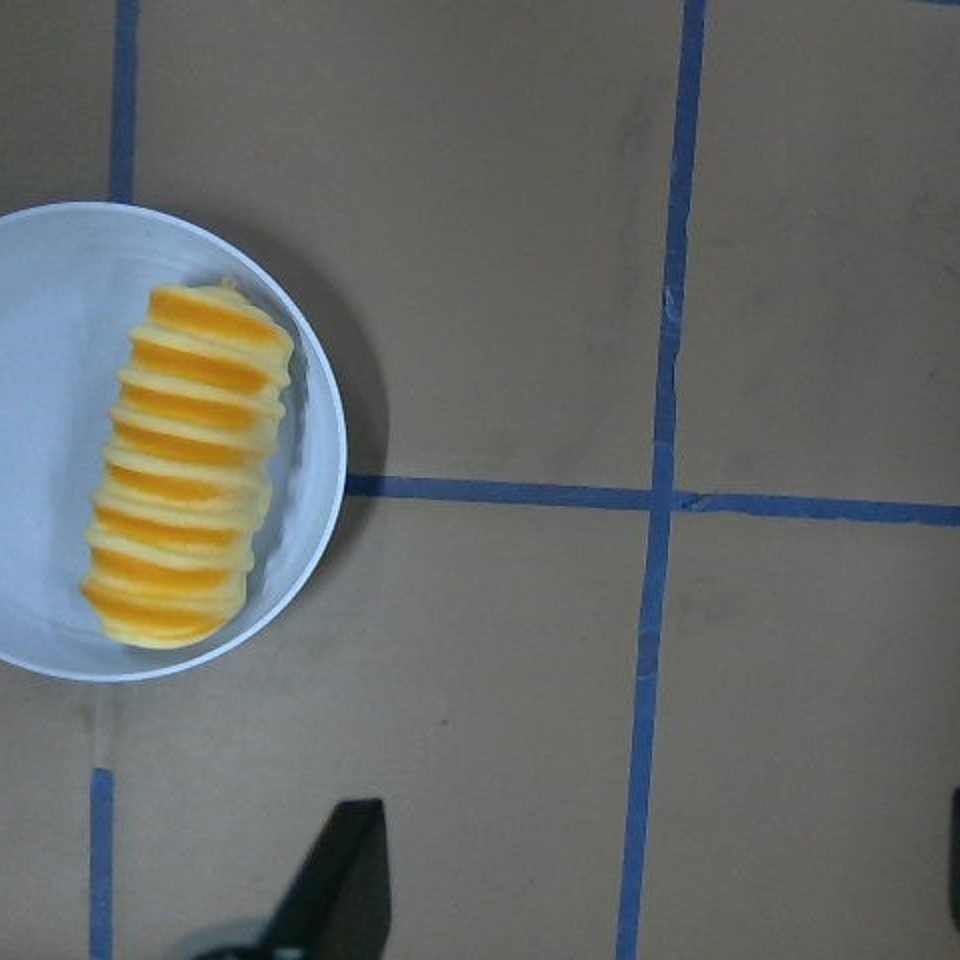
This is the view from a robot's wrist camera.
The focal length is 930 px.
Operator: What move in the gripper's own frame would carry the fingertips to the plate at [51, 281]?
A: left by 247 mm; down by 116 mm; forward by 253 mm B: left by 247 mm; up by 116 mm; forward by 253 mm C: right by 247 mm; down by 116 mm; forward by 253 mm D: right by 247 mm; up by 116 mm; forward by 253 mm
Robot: B
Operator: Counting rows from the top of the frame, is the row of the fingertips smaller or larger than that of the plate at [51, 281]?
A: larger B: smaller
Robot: A
